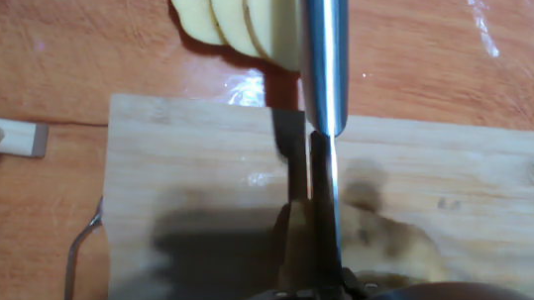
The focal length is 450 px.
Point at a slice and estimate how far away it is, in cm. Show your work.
Pixel: (198, 22)
Edges: (183, 26), (213, 14)
Size in pixels = √((213 - 183)² + (26 - 14)²) = 32 px
True size ≈ 1.9 cm
Depth = focal length · true size / size in pixels = 450 · 1.9 / 32 = 26.7 cm
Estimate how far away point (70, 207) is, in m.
0.281
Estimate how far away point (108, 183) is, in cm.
26.7
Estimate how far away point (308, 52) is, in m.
0.179
